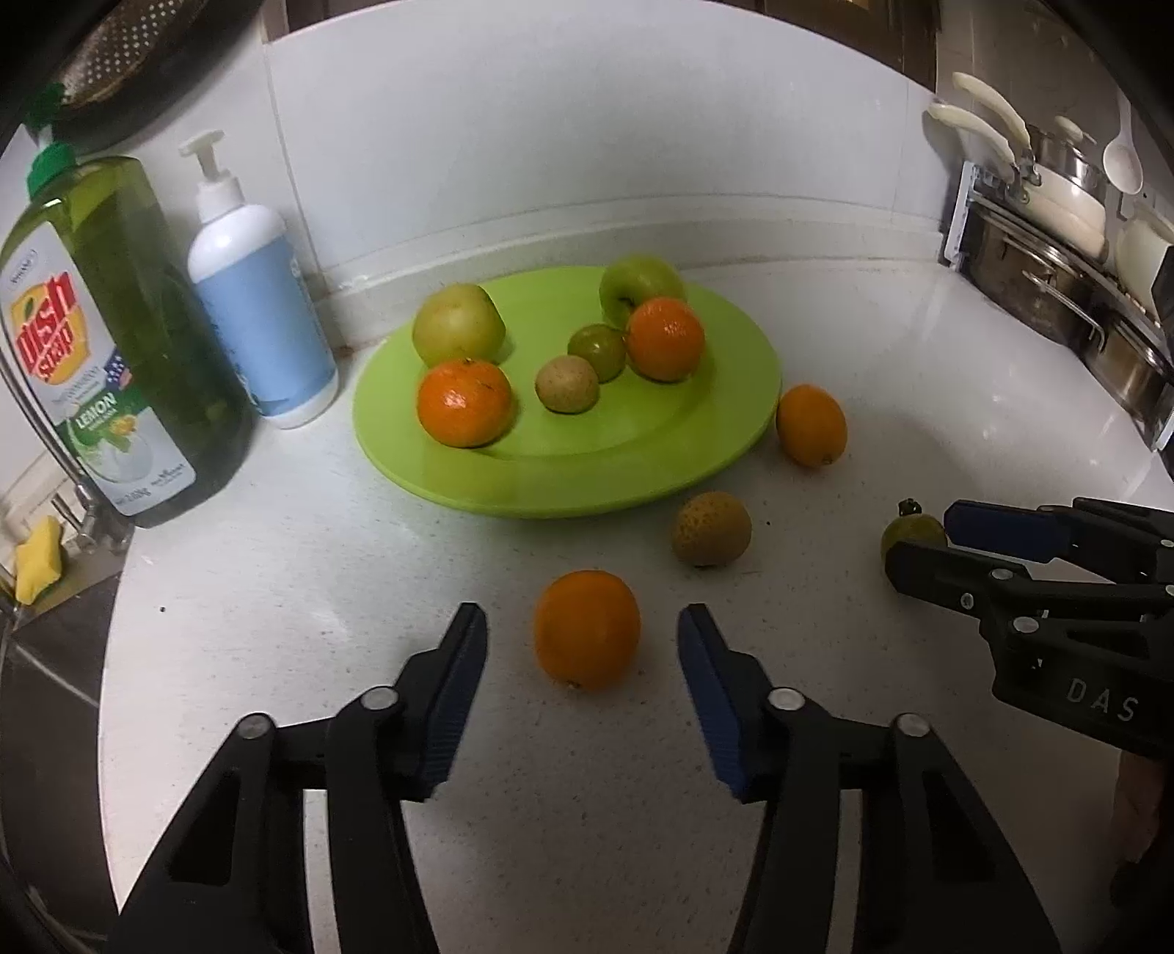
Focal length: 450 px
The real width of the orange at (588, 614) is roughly 3.0 centimeters.
